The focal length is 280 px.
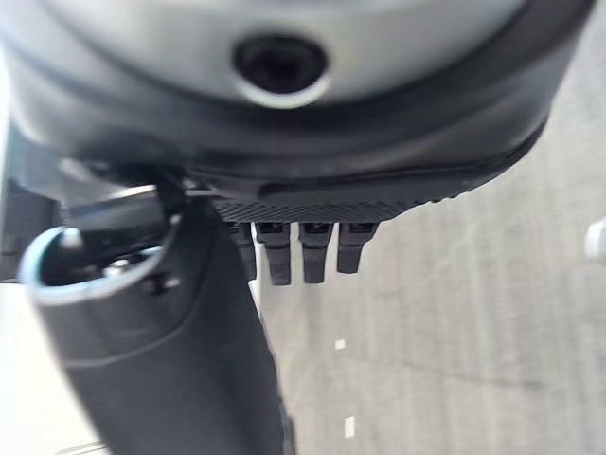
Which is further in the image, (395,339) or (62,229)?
(395,339)

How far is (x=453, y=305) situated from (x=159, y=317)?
2.197 ft

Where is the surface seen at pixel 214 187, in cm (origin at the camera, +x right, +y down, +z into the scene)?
(-1.9, -1.1, 6.3)

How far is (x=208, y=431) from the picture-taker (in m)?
0.063

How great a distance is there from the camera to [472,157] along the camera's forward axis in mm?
61

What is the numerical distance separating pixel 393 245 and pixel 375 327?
23.3cm

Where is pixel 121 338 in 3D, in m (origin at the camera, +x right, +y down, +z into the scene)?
(-0.031, 0.017, 0.049)

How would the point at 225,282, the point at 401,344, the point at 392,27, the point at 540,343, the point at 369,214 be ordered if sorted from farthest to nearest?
the point at 401,344
the point at 540,343
the point at 369,214
the point at 225,282
the point at 392,27

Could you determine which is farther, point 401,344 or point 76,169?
point 401,344

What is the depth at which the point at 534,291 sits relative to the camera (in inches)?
19.21

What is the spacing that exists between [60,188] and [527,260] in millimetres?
626

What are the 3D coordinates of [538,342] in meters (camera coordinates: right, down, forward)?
(0.400, 0.176, 0.482)

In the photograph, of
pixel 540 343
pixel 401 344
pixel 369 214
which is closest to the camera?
pixel 369 214

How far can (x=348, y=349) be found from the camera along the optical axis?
871 millimetres

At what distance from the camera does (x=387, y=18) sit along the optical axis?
3.8 cm

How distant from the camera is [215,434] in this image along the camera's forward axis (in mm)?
65

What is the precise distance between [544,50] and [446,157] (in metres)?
0.022

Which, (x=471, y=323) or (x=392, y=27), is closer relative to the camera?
(x=392, y=27)

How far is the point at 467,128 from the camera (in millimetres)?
53

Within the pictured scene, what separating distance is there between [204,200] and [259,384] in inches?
1.85

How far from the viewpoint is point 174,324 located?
52 mm

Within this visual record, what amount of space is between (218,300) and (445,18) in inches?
2.38

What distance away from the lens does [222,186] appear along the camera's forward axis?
6.2cm
